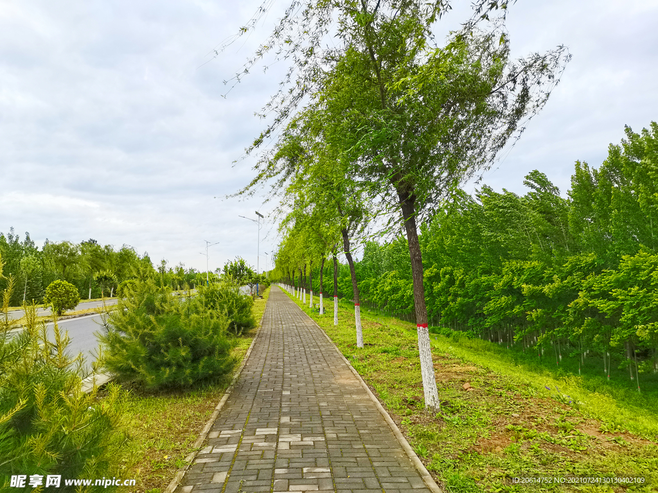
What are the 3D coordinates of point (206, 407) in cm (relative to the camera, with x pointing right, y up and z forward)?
(-215, -283, 612)

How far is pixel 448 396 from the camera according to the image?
6.51 meters

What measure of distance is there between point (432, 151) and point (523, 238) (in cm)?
1116

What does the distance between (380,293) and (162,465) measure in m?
22.4

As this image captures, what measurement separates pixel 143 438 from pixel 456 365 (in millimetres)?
7085

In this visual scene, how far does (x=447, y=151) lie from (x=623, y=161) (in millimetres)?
9015

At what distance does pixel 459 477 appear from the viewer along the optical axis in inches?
150

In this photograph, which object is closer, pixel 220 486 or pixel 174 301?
pixel 220 486

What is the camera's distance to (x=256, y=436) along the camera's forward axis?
4.84 metres

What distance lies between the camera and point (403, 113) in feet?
18.4

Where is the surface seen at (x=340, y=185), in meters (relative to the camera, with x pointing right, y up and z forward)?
(0.23, 1.24, 7.05)

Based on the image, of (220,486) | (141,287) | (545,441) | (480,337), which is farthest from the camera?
(480,337)

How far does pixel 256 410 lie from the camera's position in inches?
233

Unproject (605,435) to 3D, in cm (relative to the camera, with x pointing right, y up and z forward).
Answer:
(374, -256, 471)

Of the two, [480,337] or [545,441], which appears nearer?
[545,441]

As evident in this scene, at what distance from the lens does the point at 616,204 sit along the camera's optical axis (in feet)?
33.9

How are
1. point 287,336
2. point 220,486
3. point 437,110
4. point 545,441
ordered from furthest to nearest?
point 287,336 → point 437,110 → point 545,441 → point 220,486

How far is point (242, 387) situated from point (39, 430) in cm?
536

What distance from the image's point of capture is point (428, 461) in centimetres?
425

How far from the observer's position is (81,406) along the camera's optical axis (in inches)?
92.0

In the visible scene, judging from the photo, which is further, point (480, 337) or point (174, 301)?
point (480, 337)

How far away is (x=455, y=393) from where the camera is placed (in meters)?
6.70

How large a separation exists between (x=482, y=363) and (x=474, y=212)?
8307 mm
